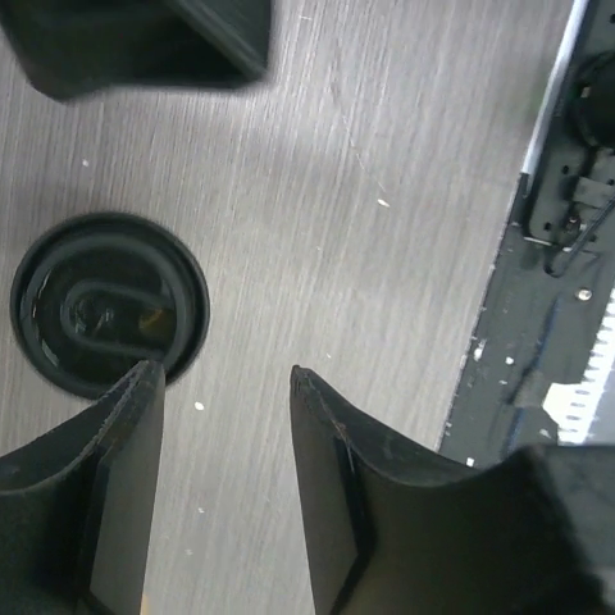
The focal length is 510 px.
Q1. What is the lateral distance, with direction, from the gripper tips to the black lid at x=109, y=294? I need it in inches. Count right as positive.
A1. -2.0

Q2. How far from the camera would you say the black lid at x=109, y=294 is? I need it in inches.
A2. 8.5

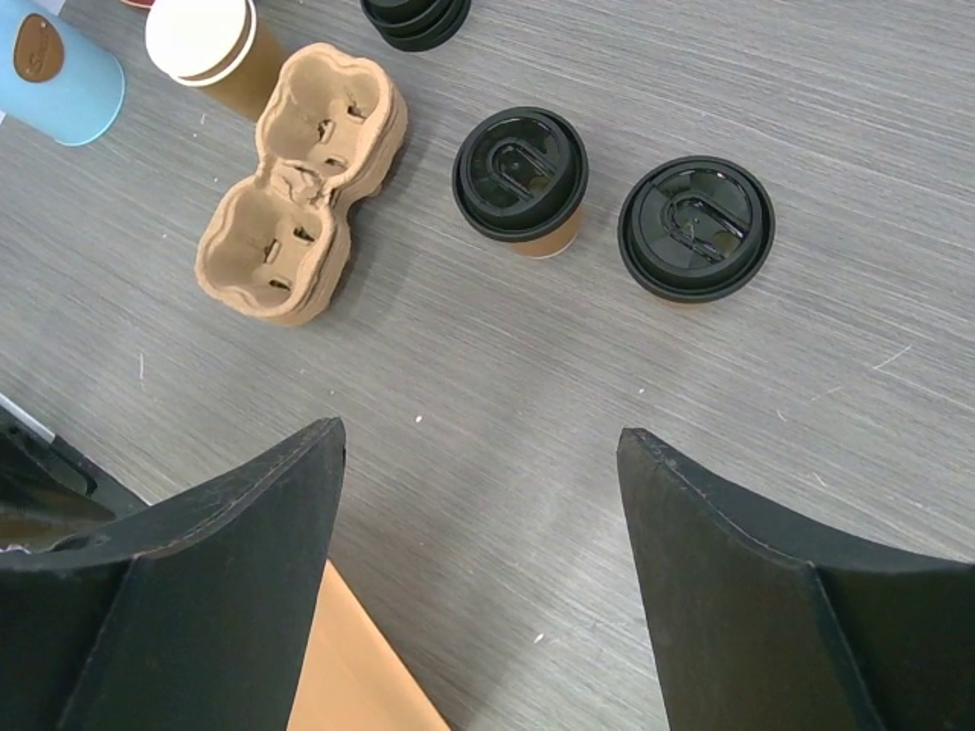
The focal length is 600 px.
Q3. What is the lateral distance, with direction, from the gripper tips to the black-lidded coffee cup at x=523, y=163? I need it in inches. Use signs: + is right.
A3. 0.9

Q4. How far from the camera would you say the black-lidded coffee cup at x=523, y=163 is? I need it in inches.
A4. 14.8

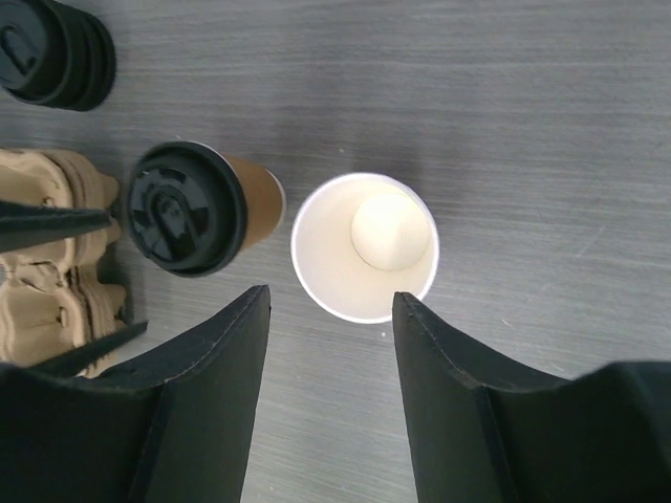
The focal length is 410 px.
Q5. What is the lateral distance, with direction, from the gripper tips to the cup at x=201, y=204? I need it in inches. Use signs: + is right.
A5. -3.1

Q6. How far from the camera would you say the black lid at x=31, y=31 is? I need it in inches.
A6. 12.6

